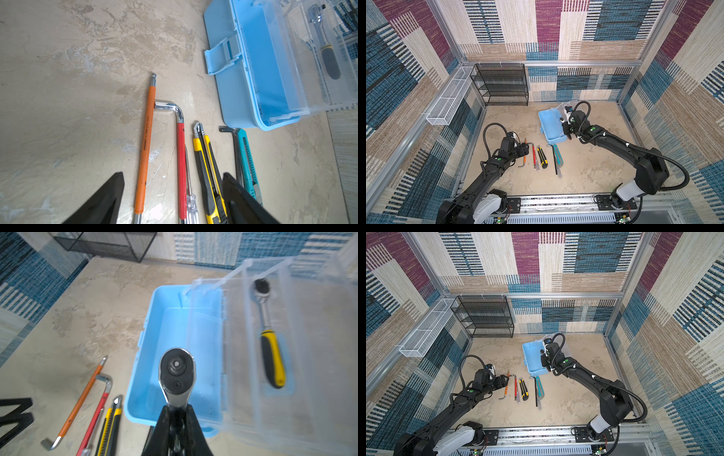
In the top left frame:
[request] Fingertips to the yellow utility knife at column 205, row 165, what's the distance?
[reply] 12.5 cm, roughly.
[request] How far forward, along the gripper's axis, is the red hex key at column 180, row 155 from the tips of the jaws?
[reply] The red hex key at column 180, row 155: 8.0 cm.
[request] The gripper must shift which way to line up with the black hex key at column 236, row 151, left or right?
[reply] My answer: right.
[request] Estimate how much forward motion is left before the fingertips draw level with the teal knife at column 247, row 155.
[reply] 12.6 cm along the approach axis.
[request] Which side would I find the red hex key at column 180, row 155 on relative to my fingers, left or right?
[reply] For the red hex key at column 180, row 155, it's right.
